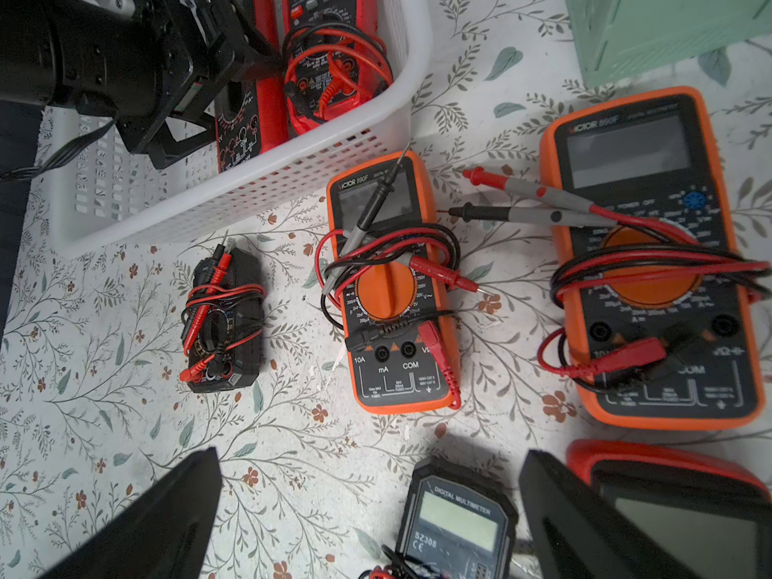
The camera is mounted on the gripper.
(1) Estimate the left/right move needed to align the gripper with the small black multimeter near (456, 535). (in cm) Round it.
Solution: 5 cm right or so.
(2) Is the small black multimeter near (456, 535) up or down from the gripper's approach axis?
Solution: Shift down.
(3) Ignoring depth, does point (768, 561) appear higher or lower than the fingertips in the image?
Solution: In the image, point (768, 561) appears lower than the fingertips.
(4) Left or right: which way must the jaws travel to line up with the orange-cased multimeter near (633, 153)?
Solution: Right.
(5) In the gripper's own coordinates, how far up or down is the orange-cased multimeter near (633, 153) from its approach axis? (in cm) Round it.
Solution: Shift 7 cm up.
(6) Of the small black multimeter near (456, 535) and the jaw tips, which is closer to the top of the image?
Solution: The jaw tips are closer to the top edge than the small black multimeter near (456, 535).
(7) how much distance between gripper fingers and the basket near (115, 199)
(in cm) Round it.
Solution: I estimate 40 cm.
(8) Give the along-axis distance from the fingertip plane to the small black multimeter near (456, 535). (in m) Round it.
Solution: Still 0.05 m.
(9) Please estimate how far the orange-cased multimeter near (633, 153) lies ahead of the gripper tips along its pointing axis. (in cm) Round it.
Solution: Roughly 14 cm.
